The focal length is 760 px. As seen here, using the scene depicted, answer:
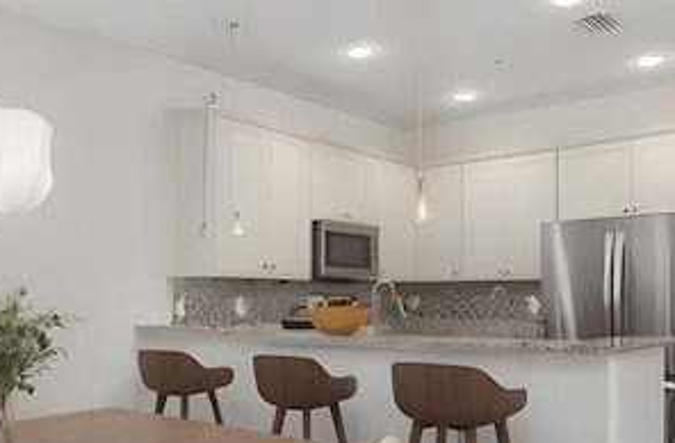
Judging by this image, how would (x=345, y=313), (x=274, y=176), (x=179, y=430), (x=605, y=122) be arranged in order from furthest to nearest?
(x=605, y=122) > (x=274, y=176) > (x=345, y=313) > (x=179, y=430)

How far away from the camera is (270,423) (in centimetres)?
392

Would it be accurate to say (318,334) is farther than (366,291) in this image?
No

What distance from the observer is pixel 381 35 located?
15.1 ft

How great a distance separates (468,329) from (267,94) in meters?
2.71

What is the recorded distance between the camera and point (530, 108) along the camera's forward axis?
21.3 feet

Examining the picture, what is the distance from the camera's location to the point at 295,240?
17.6 feet

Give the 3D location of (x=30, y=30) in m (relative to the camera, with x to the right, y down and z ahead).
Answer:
(-1.63, -1.02, 3.95)

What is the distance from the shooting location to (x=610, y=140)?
6.03 metres

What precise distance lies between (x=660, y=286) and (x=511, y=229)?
134 cm

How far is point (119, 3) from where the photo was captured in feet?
12.7

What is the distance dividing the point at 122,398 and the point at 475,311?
342 cm

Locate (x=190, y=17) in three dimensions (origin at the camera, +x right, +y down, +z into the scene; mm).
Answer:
(-798, -1090, 4134)

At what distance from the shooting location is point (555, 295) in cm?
550

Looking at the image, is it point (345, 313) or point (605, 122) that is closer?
point (345, 313)

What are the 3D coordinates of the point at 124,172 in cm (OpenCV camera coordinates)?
(-127, -30, 444)

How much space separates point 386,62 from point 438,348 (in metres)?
2.35

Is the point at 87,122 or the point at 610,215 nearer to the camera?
the point at 87,122

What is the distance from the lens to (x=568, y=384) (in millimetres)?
3218

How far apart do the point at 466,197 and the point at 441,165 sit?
1.36ft

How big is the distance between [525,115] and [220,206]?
2.93 meters

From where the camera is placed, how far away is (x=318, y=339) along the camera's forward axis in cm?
369

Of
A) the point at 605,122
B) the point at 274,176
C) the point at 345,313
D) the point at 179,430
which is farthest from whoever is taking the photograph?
the point at 605,122
